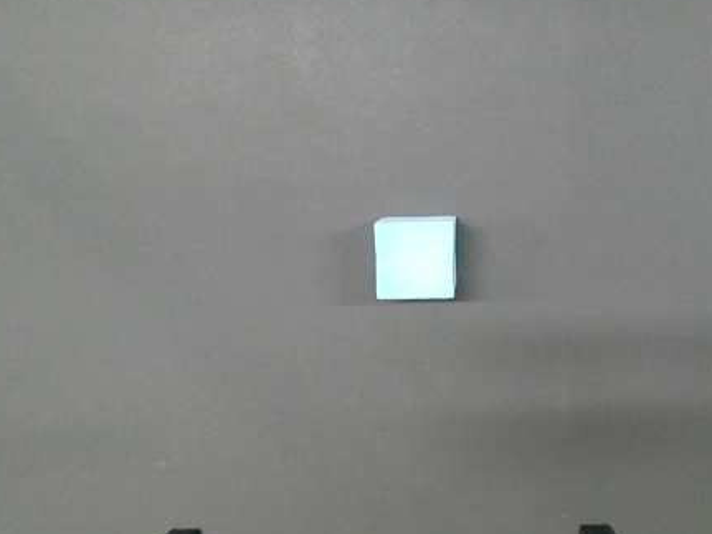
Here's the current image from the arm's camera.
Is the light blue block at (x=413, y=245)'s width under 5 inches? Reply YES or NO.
YES.
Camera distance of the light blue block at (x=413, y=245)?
About 19.5 inches.
